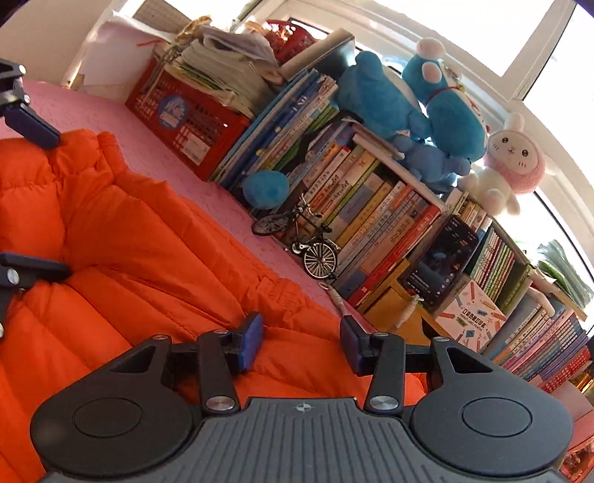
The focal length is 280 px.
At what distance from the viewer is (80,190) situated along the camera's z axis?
130mm

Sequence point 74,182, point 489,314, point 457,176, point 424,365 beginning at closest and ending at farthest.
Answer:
point 424,365
point 74,182
point 489,314
point 457,176

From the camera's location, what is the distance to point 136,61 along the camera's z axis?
0.454 meters

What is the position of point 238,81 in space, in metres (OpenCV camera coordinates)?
(-0.114, -0.303, 0.403)

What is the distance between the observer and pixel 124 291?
11.4 cm

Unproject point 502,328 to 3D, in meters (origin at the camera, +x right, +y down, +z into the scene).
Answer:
(0.388, 0.142, 0.426)

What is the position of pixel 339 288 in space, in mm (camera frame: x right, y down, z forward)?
(66, 58, 502)

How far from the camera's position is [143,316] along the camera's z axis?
0.108 metres

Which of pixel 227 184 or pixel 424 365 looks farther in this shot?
pixel 227 184

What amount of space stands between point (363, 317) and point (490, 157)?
1.386ft

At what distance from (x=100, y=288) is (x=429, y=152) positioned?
49.9 cm

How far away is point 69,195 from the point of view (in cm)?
12.6

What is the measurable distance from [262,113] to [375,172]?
230mm

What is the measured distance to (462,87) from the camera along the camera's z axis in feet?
1.320

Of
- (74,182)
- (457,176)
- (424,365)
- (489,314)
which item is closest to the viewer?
(424,365)

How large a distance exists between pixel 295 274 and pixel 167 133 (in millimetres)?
404

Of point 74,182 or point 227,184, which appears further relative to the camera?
point 227,184

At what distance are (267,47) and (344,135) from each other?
222 millimetres

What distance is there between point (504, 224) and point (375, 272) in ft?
0.982

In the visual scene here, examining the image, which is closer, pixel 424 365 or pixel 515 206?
pixel 424 365

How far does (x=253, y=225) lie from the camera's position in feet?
1.522

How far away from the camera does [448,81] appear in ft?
1.301

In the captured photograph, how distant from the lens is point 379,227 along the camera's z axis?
0.473m
